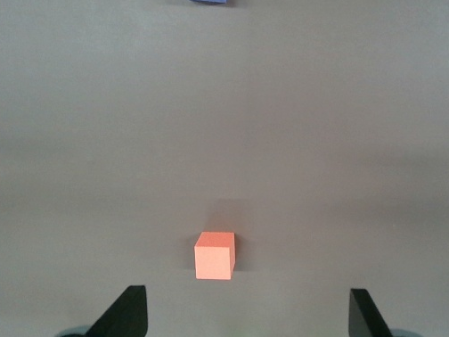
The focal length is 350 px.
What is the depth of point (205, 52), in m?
0.551
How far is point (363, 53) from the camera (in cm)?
54.6
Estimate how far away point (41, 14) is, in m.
0.540
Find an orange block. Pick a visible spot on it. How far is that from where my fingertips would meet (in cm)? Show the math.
Where the fingertips would meet: at (251, 294), depth ≈ 16.4 cm
Orange block: at (215, 252), depth ≈ 58.5 cm
Ahead = object depth − fingertip depth = 58.5 − 16.4 = 42.1 cm
Right of the fingertips ≈ -8.9 cm
Down from the fingertips ≈ 8.2 cm
Straight-line distance = √(ahead² + right² + down²) = √(42.1² + (-8.9)² + 8.2²) = 43.8 cm
